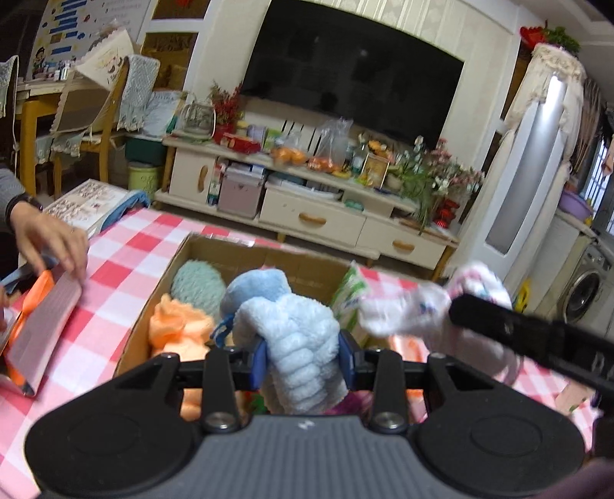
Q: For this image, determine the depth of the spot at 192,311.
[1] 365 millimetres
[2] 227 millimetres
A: [2]
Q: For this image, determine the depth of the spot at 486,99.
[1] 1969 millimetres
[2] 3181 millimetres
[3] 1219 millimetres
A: [3]
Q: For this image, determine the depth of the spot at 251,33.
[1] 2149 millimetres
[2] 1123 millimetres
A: [2]
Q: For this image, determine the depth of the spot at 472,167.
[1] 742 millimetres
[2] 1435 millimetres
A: [2]
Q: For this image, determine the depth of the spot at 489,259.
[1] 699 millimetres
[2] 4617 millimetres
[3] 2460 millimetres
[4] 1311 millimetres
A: [4]
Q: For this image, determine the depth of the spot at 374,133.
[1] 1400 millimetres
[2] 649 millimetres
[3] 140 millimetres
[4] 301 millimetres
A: [1]
